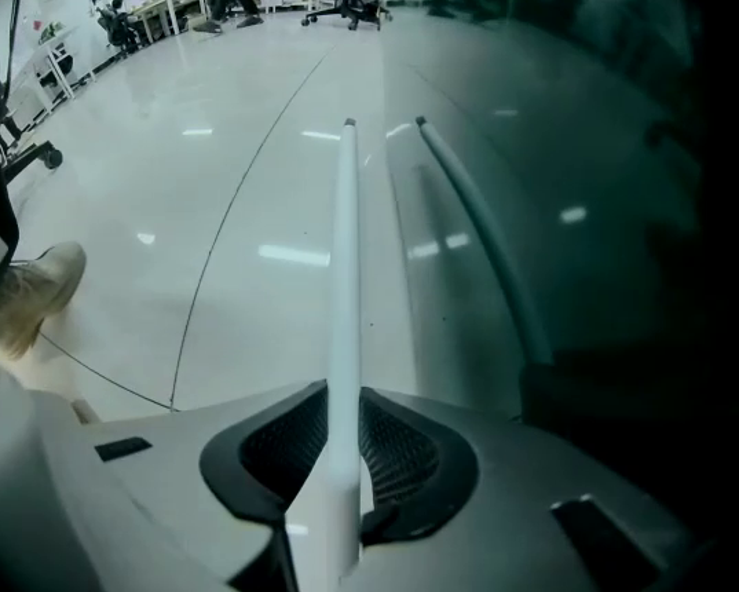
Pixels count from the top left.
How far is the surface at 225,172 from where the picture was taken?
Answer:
Around 25.0 centimetres.
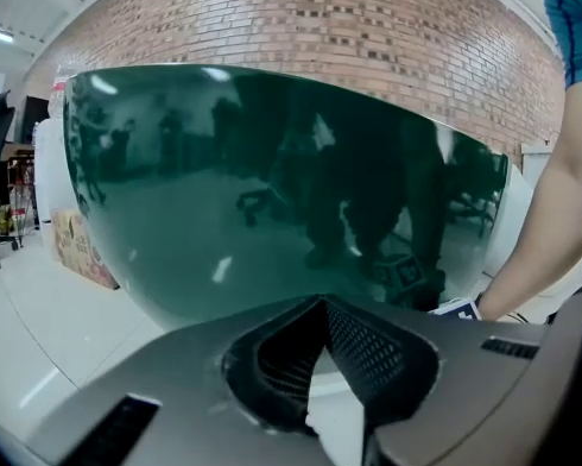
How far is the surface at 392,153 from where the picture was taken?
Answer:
Around 17.8 centimetres.
